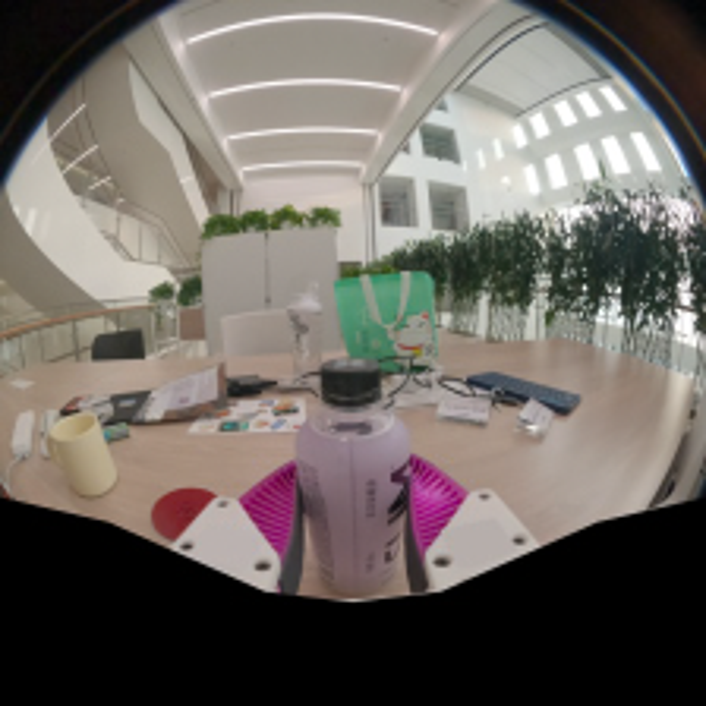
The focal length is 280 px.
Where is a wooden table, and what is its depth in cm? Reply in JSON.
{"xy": [553, 458], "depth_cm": 27.5}
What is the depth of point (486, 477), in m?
0.272
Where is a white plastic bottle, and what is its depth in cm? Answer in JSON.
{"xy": [354, 480], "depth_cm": 9.9}
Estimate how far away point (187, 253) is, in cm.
568.3
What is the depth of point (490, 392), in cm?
53.0
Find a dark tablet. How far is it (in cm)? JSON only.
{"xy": [521, 395], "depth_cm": 48.8}
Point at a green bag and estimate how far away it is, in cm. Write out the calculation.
Location: (392, 307)
Edge pixels: (340, 326), (435, 318)
Apparent size = √((435 − 340)² + (326 − 318)²) = 95 px
True size ≈ 24.6 cm
Depth = focal length × true size ÷ apparent size = 280 × 24.6 ÷ 95 = 72.5 cm
